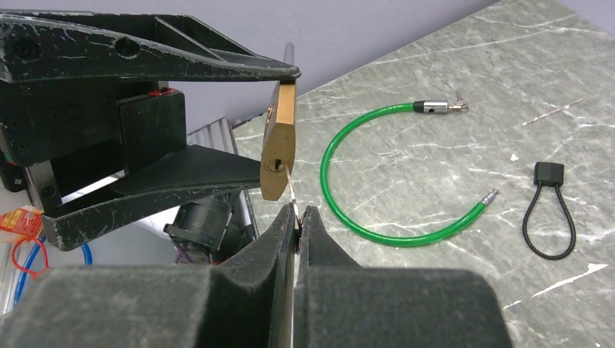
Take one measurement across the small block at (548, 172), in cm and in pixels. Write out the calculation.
Physical size ≈ 3.5 cm
Opposite edges: (547, 185), (549, 162)
Apparent size = sqrt((549 - 547)^2 + (185 - 162)^2) = 23 px
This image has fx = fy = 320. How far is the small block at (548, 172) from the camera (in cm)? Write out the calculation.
Distance from the camera = focal length * physical size / apparent size = 320 * 3.5 / 23 = 48.7 cm
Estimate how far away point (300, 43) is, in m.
0.623
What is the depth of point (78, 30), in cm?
12.0
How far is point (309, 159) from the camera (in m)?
0.601
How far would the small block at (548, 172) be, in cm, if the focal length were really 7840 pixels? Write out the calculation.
Distance from the camera = focal length * physical size / apparent size = 7840 * 3.5 / 23 = 1193.0 cm
